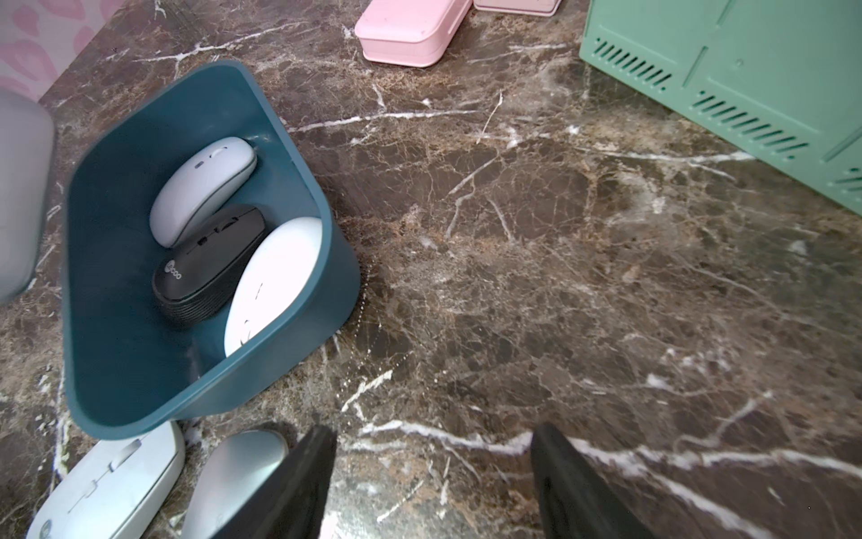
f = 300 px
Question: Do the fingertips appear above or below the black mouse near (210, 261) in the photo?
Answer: Below.

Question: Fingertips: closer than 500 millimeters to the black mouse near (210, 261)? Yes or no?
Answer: Yes.

